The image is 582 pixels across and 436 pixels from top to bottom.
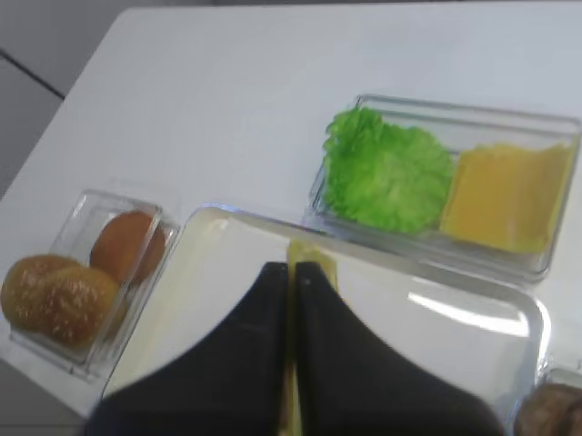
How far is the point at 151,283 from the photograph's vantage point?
51.9cm

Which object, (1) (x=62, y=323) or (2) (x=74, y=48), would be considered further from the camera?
(2) (x=74, y=48)

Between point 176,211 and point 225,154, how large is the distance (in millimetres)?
94

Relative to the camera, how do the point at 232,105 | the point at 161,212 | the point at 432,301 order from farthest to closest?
the point at 232,105
the point at 161,212
the point at 432,301

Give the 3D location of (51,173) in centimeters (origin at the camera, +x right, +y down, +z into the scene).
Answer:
(-37.6, -4.7, 69.5)

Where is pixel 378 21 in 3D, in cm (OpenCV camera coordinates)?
(10.8, -23.3, 56.7)

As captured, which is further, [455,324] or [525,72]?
[525,72]

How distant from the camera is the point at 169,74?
27.09 inches

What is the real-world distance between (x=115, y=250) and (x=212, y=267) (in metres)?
0.124

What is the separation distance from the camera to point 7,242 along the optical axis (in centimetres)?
66.3

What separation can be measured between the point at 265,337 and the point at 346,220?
1.095ft

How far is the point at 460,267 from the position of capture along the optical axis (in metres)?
0.373

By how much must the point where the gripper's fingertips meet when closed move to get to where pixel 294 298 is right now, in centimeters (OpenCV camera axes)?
(0.1, -0.2, -1.3)

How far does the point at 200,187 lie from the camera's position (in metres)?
0.561

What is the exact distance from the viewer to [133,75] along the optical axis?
72.5 centimetres

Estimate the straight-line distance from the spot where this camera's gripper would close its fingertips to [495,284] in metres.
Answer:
0.291

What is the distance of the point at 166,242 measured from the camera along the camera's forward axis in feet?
1.766

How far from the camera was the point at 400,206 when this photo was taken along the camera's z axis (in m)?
0.407

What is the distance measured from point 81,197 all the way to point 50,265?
14.4cm

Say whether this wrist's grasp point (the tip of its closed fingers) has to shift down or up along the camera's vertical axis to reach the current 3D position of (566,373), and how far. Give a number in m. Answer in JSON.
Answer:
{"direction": "down", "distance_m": 0.094}

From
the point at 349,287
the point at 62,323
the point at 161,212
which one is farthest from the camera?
the point at 161,212

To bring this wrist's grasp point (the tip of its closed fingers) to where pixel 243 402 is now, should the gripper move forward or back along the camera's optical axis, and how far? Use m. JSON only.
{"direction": "back", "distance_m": 0.068}

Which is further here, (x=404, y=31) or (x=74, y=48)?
(x=74, y=48)

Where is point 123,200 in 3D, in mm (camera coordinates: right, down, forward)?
(-226, -5, 593)

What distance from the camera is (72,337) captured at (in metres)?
0.482

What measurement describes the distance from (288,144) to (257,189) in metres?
0.066

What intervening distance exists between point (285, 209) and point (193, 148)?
18.0 centimetres
